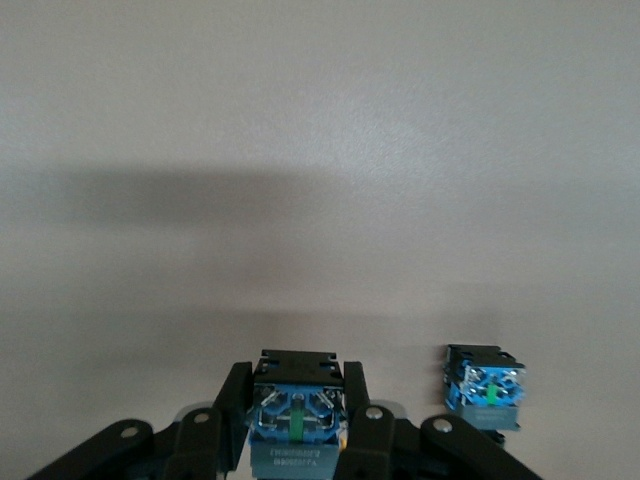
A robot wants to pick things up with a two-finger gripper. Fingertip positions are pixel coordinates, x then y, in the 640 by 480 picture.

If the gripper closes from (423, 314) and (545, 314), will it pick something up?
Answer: No

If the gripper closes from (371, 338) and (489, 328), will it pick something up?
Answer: No

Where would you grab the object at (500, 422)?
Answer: [[468, 425], [483, 327]]

